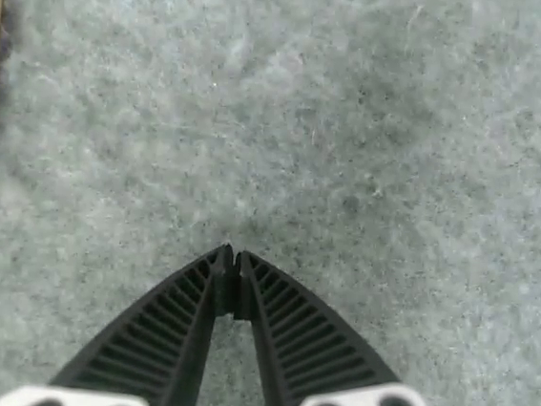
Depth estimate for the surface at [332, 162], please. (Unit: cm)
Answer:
14.7
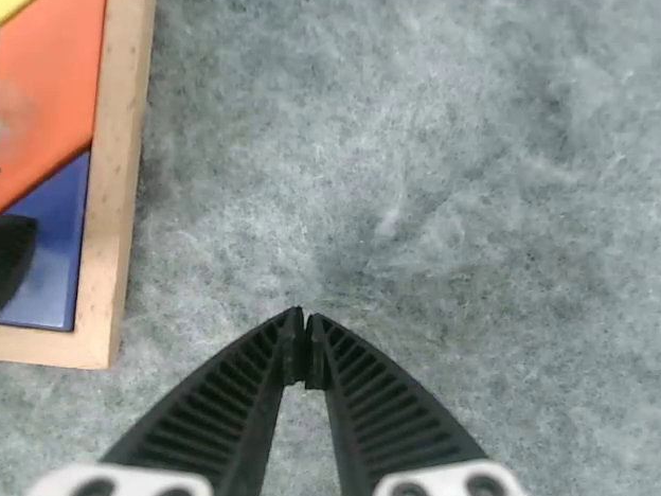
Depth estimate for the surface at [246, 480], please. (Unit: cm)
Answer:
8.6
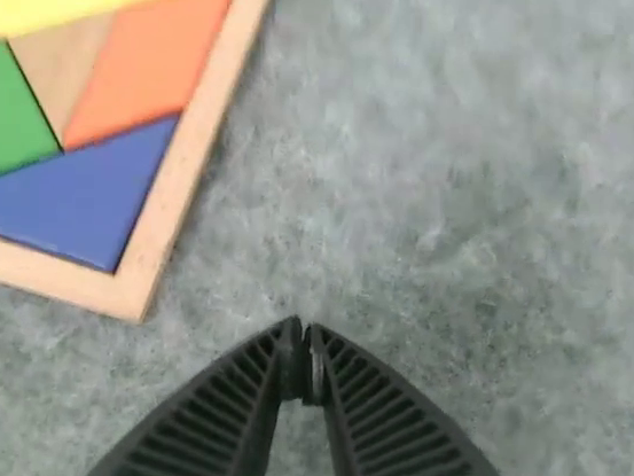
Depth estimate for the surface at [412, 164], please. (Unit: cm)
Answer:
17.3
